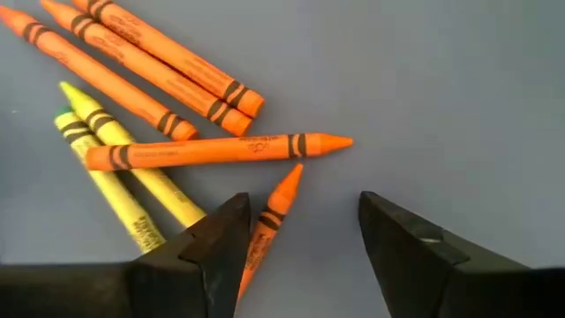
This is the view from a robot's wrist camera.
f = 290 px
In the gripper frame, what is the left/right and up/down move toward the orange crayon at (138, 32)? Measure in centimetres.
left by 6.4 and up by 6.2

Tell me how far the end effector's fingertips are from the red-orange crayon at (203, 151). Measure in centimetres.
4.4

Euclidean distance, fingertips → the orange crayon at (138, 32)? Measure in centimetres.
9.1

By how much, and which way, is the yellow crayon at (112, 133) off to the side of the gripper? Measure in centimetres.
left by 7.4

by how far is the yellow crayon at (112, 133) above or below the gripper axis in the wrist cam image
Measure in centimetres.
up by 2.7

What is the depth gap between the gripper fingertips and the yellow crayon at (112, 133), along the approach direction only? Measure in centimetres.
0.7

